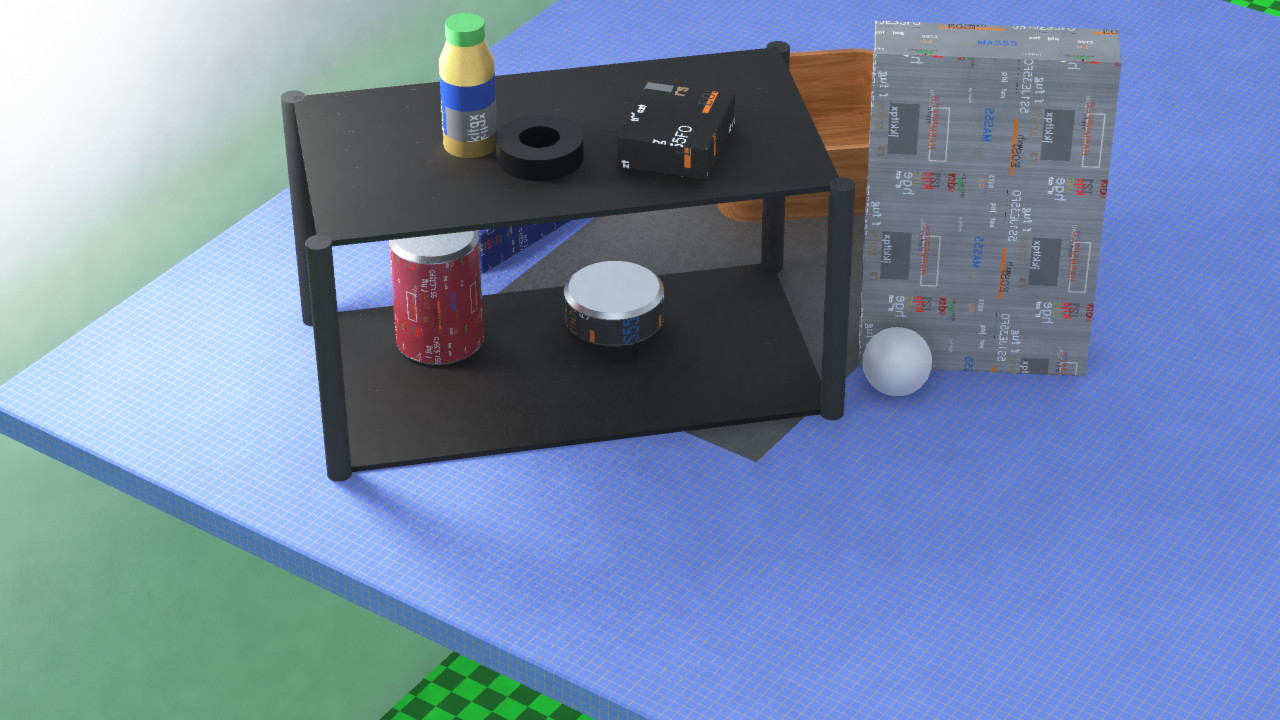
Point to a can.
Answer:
(614, 303)

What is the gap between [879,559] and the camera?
2.07m

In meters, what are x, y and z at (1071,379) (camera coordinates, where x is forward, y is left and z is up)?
(2.249, -0.358, -0.016)

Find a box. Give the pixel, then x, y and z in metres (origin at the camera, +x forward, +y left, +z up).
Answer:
[988, 191], at (2.152, -0.277, 0.134)

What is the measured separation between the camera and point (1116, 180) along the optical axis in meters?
2.49

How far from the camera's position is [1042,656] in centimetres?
197.8

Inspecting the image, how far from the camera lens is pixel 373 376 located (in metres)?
2.25

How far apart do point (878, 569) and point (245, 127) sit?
83.5cm

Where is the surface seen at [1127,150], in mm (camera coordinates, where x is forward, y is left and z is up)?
(2536, -457, 196)

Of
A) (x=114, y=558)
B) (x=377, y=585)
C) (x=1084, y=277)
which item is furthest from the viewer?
(x=114, y=558)

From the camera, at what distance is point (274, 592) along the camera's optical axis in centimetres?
286.6

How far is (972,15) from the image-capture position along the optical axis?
9.002 feet

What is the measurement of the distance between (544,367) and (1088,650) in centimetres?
53.3

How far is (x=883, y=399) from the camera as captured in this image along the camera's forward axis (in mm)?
2229

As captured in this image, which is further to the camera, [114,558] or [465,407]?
[114,558]

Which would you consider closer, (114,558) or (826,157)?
(826,157)

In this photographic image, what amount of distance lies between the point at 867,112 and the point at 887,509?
0.58 meters

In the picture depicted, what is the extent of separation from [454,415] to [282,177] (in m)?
0.52

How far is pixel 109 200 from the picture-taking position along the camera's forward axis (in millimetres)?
2425
